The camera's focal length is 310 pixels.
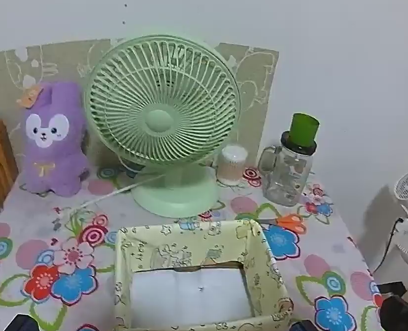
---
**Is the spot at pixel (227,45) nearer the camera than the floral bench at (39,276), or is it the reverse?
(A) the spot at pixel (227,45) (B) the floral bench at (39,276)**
(B)

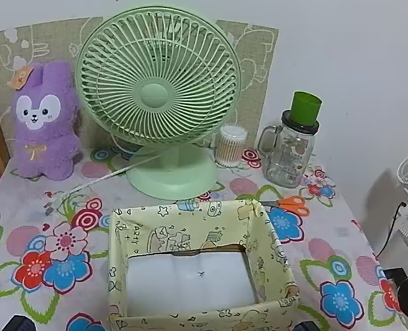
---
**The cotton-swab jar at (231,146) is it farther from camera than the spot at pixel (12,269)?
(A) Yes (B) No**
(A)

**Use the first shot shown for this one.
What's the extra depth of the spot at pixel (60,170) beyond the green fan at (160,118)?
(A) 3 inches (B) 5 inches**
(B)

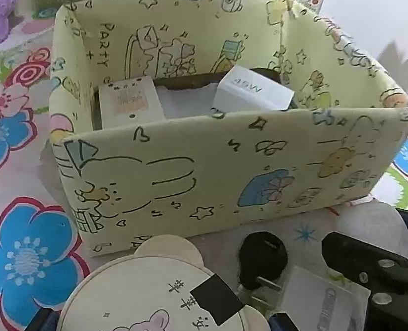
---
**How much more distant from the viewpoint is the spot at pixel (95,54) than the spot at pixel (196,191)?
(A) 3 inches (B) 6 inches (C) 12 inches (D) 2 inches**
(A)

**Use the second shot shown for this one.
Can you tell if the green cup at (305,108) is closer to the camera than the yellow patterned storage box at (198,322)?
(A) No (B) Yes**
(A)

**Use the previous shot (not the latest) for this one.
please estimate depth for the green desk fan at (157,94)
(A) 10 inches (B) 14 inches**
(B)

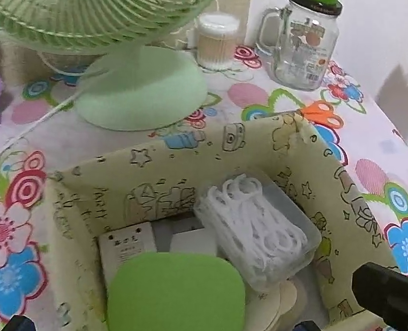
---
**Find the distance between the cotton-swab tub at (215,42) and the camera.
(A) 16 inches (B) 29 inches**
(A)

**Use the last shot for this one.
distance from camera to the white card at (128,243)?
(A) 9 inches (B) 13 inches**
(A)

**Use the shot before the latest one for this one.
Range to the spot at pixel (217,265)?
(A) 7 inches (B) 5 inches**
(A)

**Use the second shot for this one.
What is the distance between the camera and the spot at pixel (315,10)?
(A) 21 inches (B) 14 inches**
(A)

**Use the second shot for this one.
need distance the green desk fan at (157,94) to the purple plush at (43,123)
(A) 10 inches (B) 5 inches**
(A)

